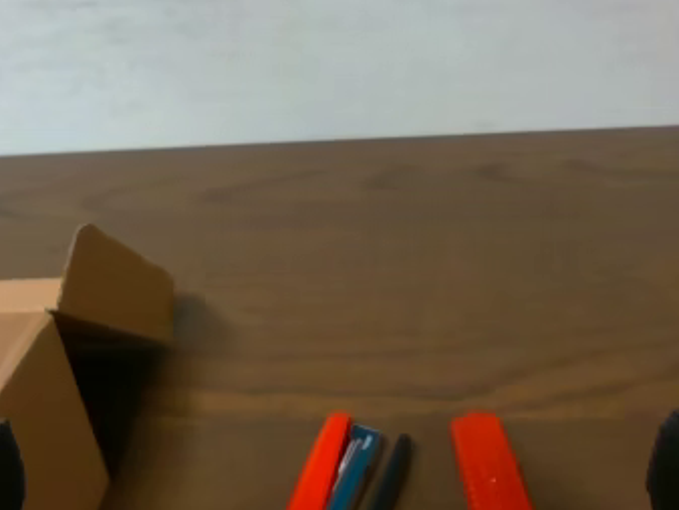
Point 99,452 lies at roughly 12 inches from the camera.
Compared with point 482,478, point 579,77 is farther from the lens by 12 inches.
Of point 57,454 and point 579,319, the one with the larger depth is point 579,319.
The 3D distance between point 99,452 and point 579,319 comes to 10 inches.
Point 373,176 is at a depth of 22 inches.
